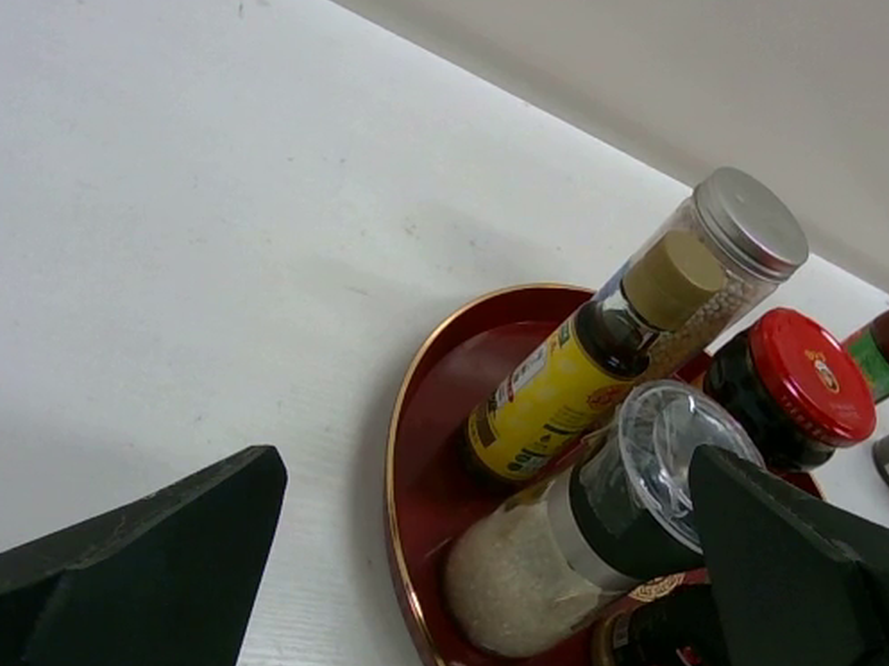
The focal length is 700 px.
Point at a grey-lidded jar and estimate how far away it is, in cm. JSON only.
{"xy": [736, 217], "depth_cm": 29.4}
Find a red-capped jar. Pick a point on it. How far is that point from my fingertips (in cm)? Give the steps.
Where the fingertips would meet: at (483, 462), depth ≈ 14.9 cm
Red-capped jar: at (782, 375), depth ≈ 27.2 cm
Ahead = object depth - fingertip depth = 27.2 - 14.9 = 12.3 cm
Right of the fingertips ≈ 11.3 cm
Down from the fingertips ≈ -2.0 cm
Total distance = √(ahead² + right² + down²) = √(12.3² + 11.3² + (-2.0)²) = 16.8 cm
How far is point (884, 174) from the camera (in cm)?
68.0
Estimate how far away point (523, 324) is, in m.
0.416
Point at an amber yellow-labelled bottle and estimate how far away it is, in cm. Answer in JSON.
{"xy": [587, 364], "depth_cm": 27.0}
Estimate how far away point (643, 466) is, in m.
0.206
